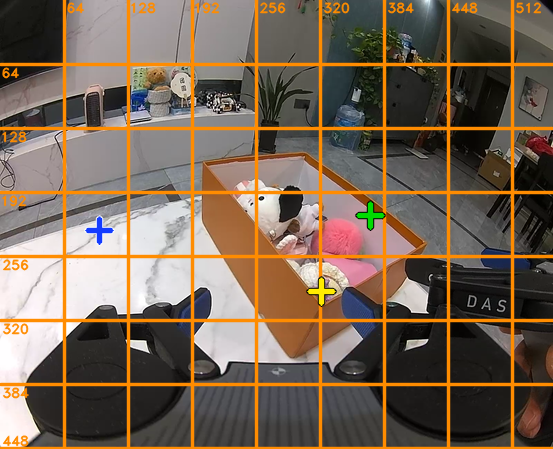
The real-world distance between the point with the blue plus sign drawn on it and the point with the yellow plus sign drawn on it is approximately 0.394 metres.
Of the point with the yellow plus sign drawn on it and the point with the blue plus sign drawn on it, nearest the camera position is the point with the yellow plus sign drawn on it.
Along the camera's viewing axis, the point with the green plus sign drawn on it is 0.404 metres out.
